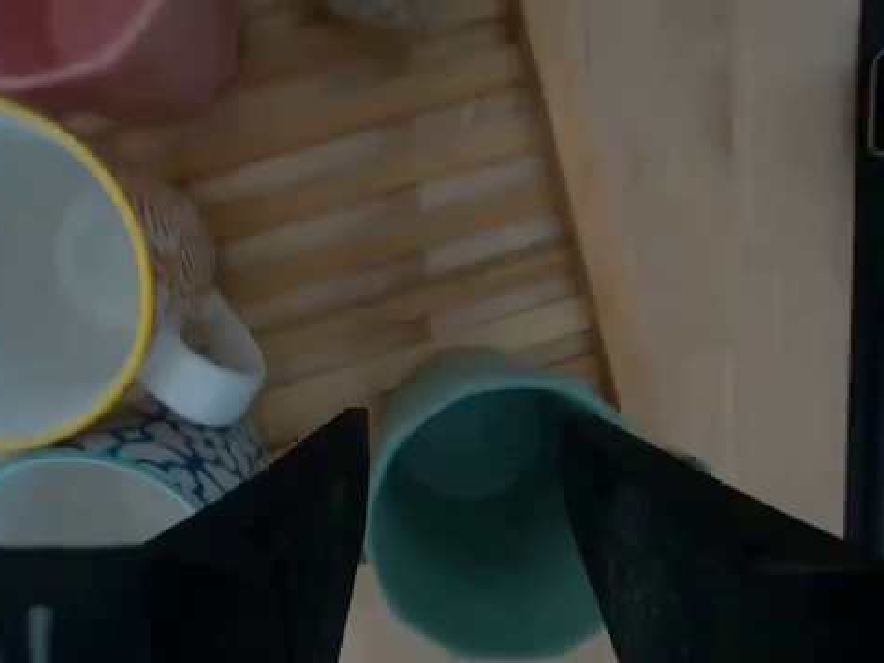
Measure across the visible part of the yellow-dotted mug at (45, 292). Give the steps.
Real size ≈ 7.8 cm
Edges: (45, 118), (45, 442)
Apparent size = 442 - 118 = 324 px
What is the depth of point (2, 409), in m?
0.16
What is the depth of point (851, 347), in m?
0.28
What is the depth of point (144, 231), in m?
0.14
